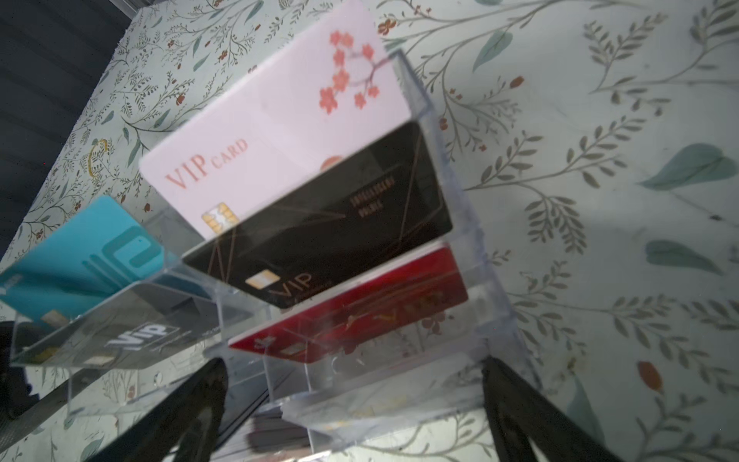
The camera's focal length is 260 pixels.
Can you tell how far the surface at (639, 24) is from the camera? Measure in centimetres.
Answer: 14.1 centimetres
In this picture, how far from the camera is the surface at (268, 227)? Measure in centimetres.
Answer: 9.6 centimetres
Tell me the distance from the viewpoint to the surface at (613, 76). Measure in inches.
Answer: 5.5 inches
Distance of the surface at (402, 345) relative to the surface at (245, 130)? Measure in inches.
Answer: 4.9 inches
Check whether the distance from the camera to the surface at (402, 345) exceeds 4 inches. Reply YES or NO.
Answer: YES
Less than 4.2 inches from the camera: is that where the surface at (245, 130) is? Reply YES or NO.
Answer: YES
